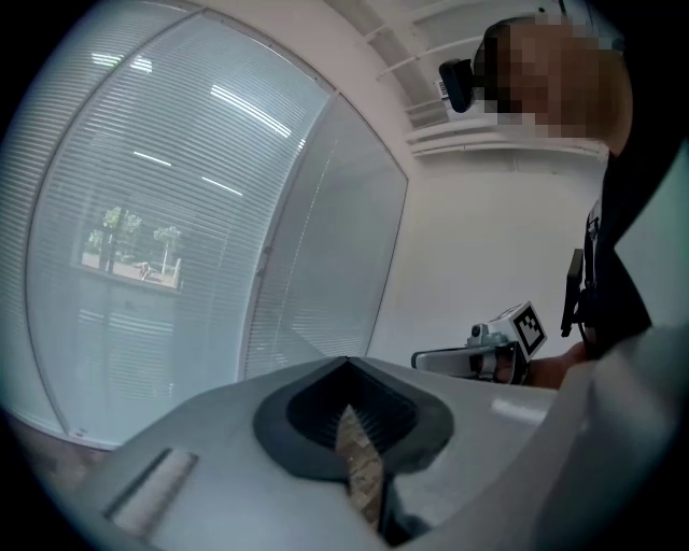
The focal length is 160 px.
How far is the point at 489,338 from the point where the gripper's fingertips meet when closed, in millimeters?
196

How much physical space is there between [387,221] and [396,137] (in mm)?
871

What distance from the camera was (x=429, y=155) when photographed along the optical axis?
1.576m

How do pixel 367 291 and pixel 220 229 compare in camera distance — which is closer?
pixel 220 229

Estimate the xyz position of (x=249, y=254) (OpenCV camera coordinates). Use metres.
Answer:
(-0.421, -0.088, 0.636)

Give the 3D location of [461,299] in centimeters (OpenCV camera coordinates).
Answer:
(93.3, 20.4, 116.1)

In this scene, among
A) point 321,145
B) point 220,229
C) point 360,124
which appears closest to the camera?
point 220,229

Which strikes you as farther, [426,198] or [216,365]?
[426,198]

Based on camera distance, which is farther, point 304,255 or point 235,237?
point 304,255

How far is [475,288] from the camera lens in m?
1.116

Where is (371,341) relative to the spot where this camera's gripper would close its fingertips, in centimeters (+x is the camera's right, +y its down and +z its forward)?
(22.4, 57.1, 133.0)

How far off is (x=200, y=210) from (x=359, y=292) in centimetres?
104.7

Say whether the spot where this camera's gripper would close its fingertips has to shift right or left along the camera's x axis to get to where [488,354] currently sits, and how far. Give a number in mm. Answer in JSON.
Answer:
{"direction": "right", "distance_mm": 157}

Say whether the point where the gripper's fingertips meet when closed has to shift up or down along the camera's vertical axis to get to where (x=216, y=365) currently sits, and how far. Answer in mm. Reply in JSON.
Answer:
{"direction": "down", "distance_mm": 345}

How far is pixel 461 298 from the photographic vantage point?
1163 mm

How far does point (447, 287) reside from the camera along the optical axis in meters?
1.247

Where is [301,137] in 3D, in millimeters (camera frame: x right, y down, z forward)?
(-239, -731, 693)

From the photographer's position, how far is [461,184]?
4.334 ft

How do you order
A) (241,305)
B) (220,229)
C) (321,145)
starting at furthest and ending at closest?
(321,145), (241,305), (220,229)

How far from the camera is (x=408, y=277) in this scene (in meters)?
1.451

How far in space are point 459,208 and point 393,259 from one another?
0.824 m

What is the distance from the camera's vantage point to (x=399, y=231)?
4.847 feet

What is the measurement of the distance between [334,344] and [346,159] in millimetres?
1253

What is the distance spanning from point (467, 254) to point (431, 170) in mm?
1069

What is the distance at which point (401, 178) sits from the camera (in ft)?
4.628

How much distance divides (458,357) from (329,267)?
866mm

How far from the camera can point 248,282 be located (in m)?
0.644
